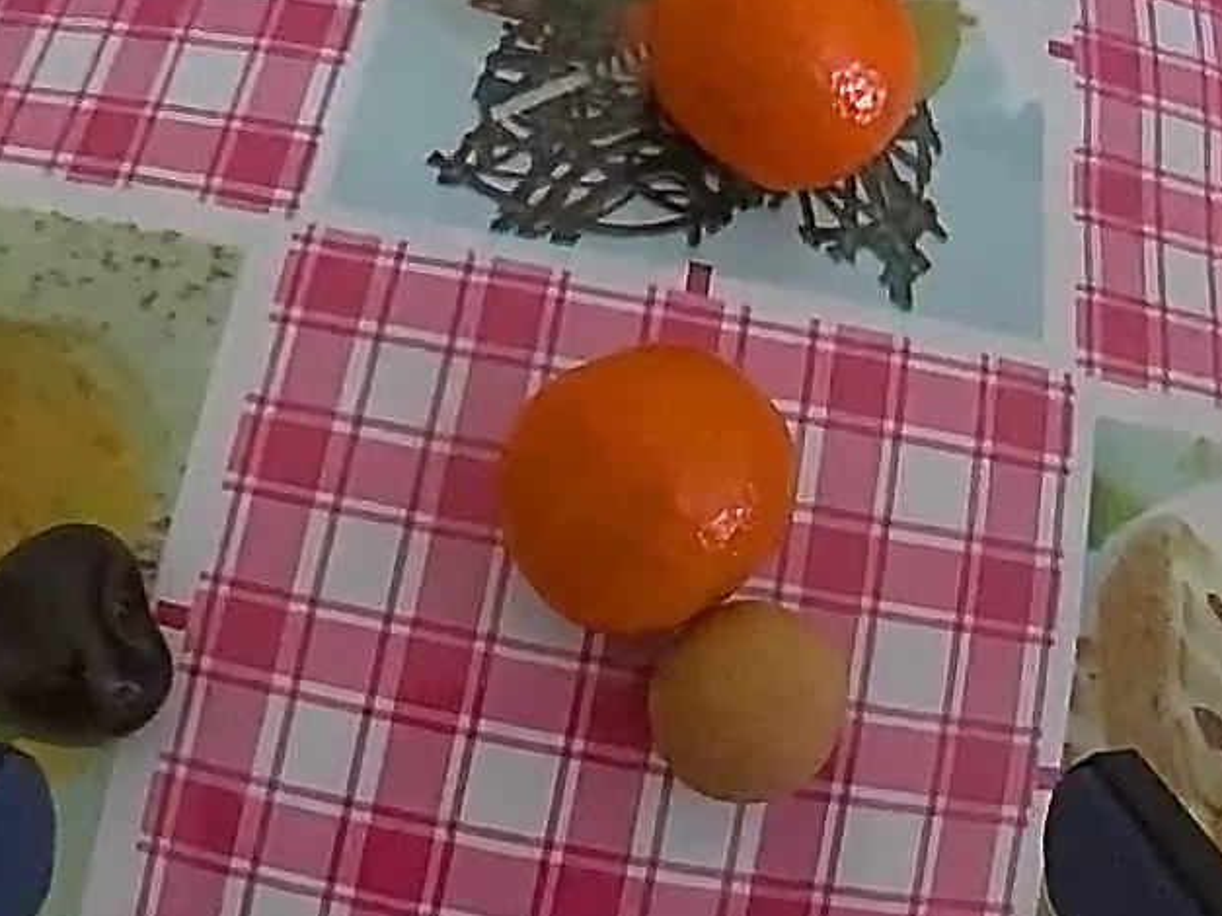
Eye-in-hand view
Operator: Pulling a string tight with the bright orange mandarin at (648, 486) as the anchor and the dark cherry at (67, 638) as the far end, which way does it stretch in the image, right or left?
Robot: left
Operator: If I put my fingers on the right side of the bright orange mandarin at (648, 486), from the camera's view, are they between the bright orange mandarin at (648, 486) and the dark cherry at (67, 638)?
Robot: no
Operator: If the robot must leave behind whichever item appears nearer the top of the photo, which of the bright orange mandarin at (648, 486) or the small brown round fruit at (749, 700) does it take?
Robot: the small brown round fruit
